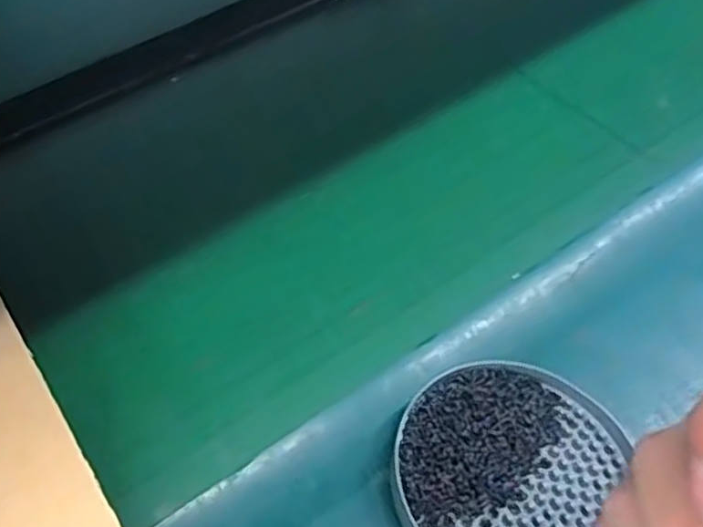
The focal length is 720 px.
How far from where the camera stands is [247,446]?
1.255 feet

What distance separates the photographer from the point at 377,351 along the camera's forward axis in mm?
419

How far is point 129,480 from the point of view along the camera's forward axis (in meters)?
0.356

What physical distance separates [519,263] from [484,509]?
0.159 m

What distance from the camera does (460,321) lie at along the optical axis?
1.400 ft

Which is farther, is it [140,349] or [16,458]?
[140,349]

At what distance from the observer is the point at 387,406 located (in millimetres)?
391

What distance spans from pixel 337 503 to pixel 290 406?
2.43 inches

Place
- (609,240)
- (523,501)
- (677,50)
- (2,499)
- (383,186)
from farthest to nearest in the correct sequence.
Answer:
(677,50)
(383,186)
(609,240)
(523,501)
(2,499)

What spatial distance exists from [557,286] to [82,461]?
284 mm

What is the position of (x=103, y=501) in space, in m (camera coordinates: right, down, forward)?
(-0.105, 0.100, 0.294)

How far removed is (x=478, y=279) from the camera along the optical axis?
451 millimetres

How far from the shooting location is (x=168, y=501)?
0.353m

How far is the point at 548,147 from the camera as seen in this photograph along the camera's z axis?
1.759 feet

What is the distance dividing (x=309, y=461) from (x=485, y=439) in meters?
0.086

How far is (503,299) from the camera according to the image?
438mm

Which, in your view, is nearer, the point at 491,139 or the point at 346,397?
the point at 346,397

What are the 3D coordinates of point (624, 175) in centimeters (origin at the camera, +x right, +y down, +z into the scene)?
(17.6, -6.0, 51.1)

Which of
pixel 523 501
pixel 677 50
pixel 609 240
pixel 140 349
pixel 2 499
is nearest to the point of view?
pixel 2 499

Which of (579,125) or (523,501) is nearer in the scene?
(523,501)

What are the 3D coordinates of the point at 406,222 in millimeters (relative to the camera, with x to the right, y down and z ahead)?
(33, -28, 487)

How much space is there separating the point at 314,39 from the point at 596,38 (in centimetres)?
24.1

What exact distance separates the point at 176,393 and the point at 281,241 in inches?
5.24
